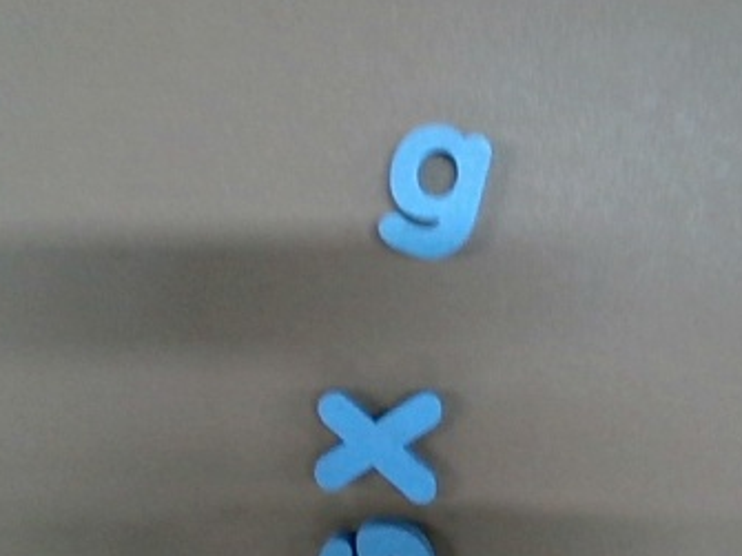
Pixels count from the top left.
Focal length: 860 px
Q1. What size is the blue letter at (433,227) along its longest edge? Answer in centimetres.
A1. Roughly 3.3cm

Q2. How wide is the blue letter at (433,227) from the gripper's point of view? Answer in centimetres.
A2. Roughly 2.2cm

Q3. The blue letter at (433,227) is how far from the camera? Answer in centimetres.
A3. Roughly 21.2cm

